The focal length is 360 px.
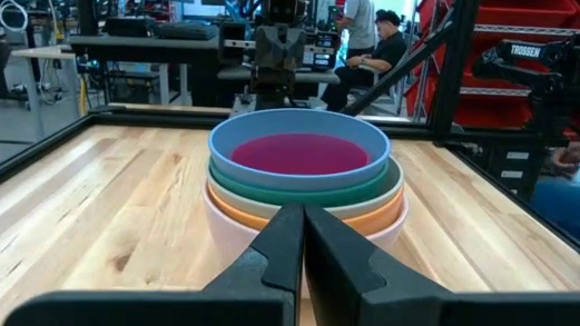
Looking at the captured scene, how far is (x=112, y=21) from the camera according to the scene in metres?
1.05

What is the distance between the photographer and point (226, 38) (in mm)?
583

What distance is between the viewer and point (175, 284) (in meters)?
0.33

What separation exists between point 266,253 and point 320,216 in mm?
26

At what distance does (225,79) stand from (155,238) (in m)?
0.72

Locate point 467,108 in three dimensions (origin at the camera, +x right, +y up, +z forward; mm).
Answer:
(1141, 354, 2375)

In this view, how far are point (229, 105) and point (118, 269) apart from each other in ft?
2.62

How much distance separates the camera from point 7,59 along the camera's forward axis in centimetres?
361.4

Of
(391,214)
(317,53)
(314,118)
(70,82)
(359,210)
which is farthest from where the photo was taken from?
(70,82)

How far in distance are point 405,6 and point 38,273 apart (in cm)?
449.4

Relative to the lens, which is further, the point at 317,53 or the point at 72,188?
the point at 317,53

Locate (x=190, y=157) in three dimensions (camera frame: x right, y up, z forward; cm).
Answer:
(-17.1, 1.0, 61.1)

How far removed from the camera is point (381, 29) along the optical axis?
11.659 feet

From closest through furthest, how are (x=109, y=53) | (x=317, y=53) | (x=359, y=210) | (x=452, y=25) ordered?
(x=359, y=210), (x=317, y=53), (x=452, y=25), (x=109, y=53)

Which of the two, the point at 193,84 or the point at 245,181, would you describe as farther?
the point at 193,84

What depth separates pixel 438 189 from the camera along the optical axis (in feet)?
1.84

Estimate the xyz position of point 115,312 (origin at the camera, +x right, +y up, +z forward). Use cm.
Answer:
(-1.7, -1.4, 3.4)

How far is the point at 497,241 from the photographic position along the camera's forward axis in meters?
0.44

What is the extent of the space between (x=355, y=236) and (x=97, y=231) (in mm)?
393

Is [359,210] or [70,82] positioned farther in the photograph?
[70,82]

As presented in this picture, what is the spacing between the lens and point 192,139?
68.9 cm

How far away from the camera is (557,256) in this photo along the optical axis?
0.42 m

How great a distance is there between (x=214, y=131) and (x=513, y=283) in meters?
0.33
